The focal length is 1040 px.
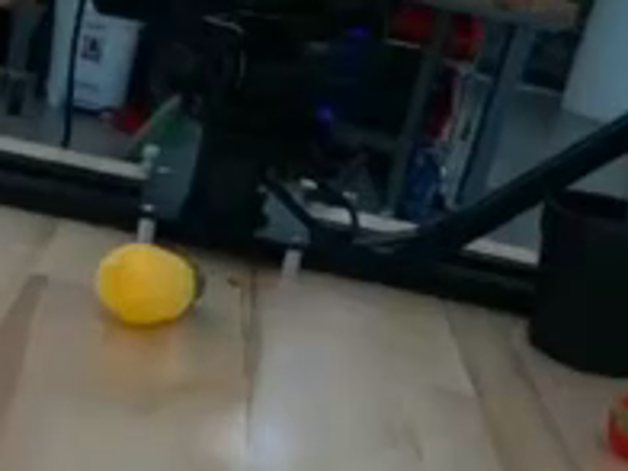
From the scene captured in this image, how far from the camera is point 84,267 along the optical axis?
2.230ft

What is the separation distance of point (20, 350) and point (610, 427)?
0.340 meters

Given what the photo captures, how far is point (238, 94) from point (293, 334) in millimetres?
170

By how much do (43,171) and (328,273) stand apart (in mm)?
240

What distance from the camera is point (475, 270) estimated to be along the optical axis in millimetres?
812

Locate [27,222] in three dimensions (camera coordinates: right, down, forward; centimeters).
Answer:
(-20.6, -0.9, 73.5)

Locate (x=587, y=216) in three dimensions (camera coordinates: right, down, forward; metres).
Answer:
(0.196, -0.012, 0.775)

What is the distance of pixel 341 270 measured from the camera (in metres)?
0.790

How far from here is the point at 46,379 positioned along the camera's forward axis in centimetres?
51.6

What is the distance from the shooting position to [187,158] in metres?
0.744

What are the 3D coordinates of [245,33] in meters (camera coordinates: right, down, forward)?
(-0.045, -0.126, 0.677)

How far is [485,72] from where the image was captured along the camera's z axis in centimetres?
369.0

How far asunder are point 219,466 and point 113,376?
0.095m

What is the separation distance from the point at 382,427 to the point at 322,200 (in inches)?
11.49

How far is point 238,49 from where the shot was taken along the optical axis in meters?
0.686

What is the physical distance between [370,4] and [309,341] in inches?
7.96

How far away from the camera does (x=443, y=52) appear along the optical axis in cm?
366.3

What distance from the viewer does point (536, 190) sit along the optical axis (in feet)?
2.597
